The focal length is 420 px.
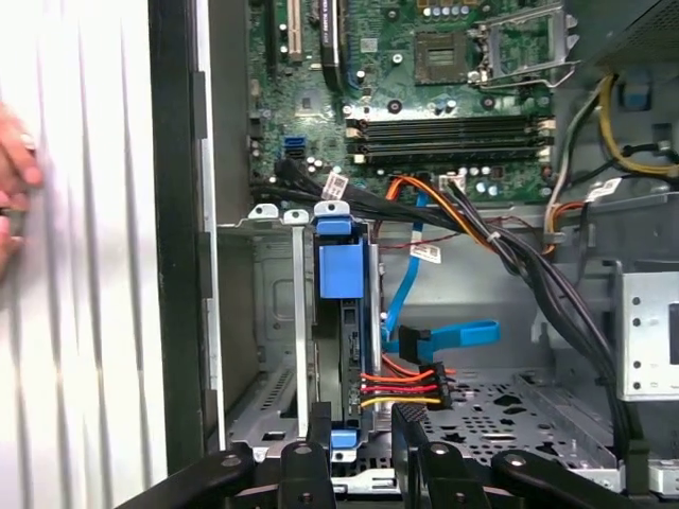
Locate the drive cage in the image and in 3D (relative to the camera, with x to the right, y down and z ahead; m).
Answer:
(265,319), at (-0.063, 0.051, 0.366)

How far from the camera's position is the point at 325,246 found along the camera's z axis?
0.208 meters

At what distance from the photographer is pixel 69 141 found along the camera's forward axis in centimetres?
38.3

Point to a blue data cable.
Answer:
(446, 336)

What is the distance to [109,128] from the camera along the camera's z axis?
380mm

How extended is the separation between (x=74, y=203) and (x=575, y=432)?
1.428 feet

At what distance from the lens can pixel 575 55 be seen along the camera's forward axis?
30.8 cm

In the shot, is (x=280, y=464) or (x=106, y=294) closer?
(x=280, y=464)

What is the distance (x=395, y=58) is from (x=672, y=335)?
0.270m

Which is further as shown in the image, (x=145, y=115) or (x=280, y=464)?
(x=145, y=115)

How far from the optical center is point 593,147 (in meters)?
0.341

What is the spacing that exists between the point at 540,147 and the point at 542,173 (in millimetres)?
29

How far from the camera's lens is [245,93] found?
341 millimetres

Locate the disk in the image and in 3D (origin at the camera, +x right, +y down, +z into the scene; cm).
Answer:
(342, 319), at (0.2, 3.0, 21.4)

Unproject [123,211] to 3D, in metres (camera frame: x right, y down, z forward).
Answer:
(-0.195, -0.045, 0.381)

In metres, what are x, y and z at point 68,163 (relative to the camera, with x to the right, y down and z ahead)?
(-0.248, -0.089, 0.384)

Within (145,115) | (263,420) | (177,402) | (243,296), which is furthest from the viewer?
(145,115)

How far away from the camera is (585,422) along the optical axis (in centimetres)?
25.9

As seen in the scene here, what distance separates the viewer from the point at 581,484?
0.322 feet

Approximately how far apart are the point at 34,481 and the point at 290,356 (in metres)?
0.277
